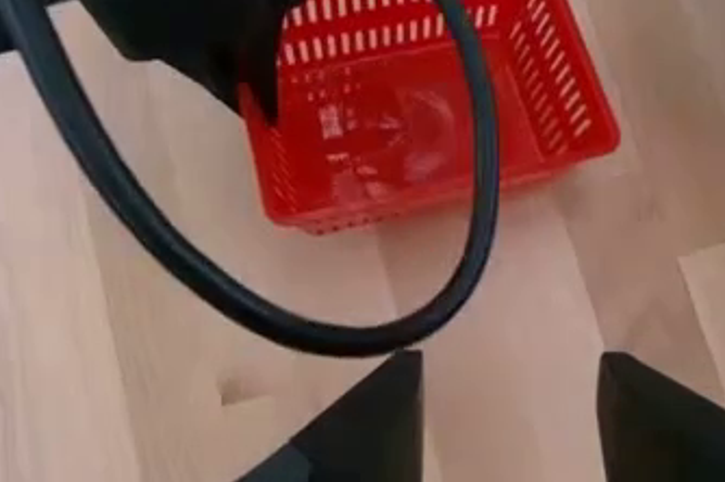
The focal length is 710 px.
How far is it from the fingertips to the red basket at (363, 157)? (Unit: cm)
26.5 cm
